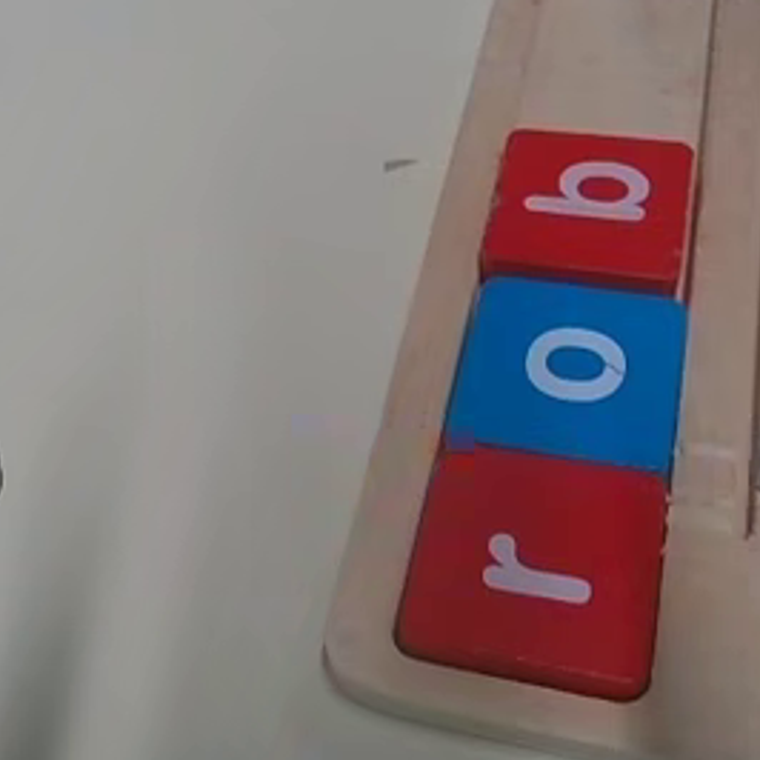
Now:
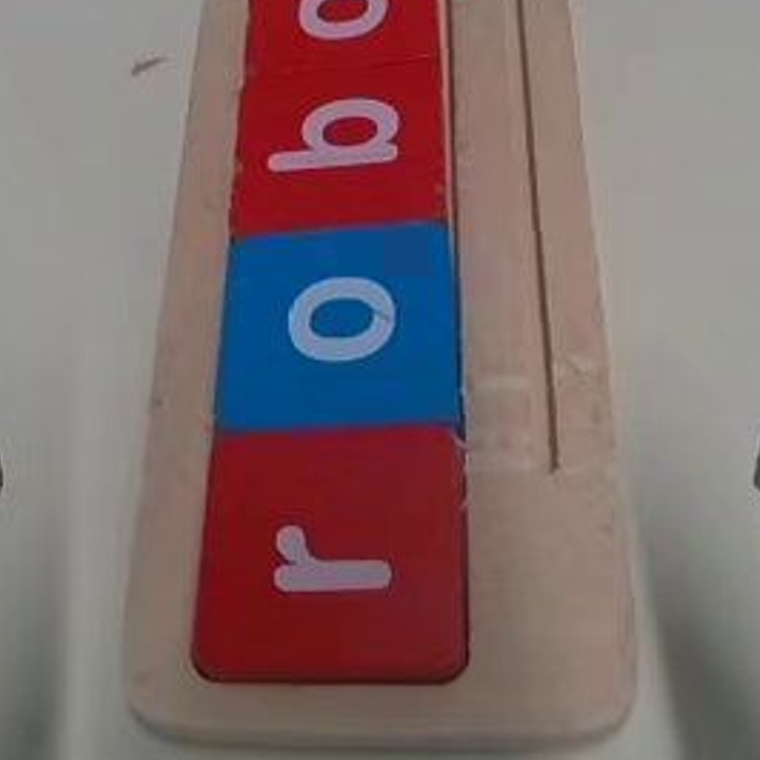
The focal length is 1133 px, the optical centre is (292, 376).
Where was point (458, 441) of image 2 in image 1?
[665, 493]
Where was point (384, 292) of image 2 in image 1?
[617, 349]
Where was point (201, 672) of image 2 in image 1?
[399, 645]
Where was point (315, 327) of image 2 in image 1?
[551, 366]
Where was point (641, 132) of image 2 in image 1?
out of view
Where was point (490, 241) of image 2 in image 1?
[717, 325]
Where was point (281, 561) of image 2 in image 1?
[491, 561]
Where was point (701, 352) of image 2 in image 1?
out of view
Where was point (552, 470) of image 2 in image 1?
[748, 535]
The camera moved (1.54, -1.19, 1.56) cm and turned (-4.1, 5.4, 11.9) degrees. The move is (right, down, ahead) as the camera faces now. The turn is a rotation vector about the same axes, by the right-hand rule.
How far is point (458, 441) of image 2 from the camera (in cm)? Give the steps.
Same point in image 1: (665, 493)
Lens distortion: small
Corrected for the turn = (665, 493) rotated by (4.1, -5.4, -11.9) degrees = (557, 344)
Shift in x = 557 - 458 = 99 px
Pixels from centre = 557 - 292 = 265 px
Depth = (focal length * move right - pixels from centre * move ahead) / shift = (1133 * 1.54 - 265 * 1.56) / 99 = (1744.82 - 413.4) / 99 = 1331.42 / 99 = 13.4 cm
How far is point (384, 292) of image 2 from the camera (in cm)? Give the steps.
Same point in image 1: (617, 349)
Lens distortion: small
Corrected for the turn = (617, 349) rotated by (4.1, -5.4, -11.9) degrees = (486, 215)
Shift in x = 486 - 384 = 102 px
Pixels from centre = 486 - 292 = 194 px
Depth = (focal length * move right - pixels from centre * move ahead) / shift = (1133 * 1.54 - 194 * 1.56) / 102 = (1744.82 - 302.64) / 102 = 1442.18 / 102 = 14.1 cm
